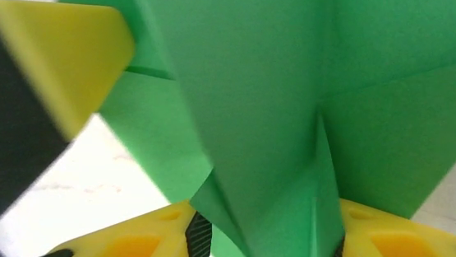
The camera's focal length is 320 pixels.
<question>How far is the green paper seen at (x=398, y=133) from where the fingertips are? [centimetres]</question>
<answer>4.4</answer>
